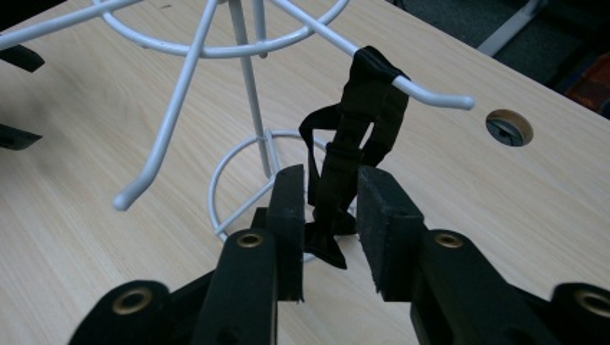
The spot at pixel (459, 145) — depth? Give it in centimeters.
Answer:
32.7
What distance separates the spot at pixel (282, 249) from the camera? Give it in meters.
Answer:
0.076
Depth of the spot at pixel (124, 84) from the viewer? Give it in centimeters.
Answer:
36.6
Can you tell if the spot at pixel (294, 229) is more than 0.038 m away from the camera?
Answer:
yes
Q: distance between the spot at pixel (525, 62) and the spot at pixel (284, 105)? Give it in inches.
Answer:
52.8
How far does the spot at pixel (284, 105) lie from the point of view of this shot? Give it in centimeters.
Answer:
35.2
